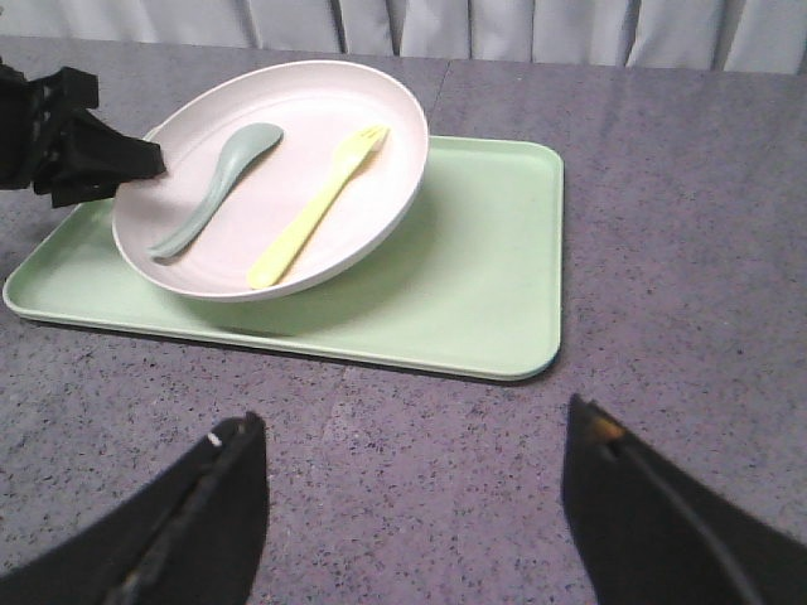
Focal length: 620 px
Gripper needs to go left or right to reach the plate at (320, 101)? left
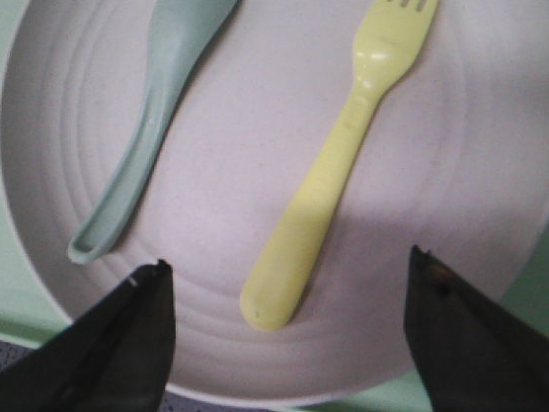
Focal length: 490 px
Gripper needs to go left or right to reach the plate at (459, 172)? right
